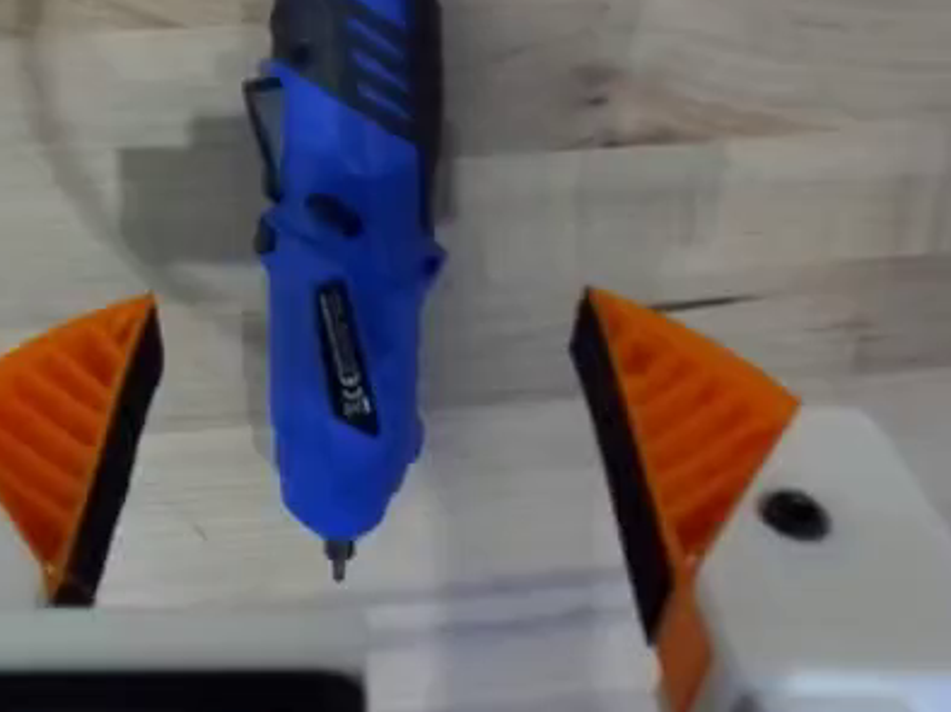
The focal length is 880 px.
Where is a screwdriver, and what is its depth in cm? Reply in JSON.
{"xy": [343, 249], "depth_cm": 24.5}
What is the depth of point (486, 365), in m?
0.31
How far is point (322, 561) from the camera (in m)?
0.34
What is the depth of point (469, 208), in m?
0.29
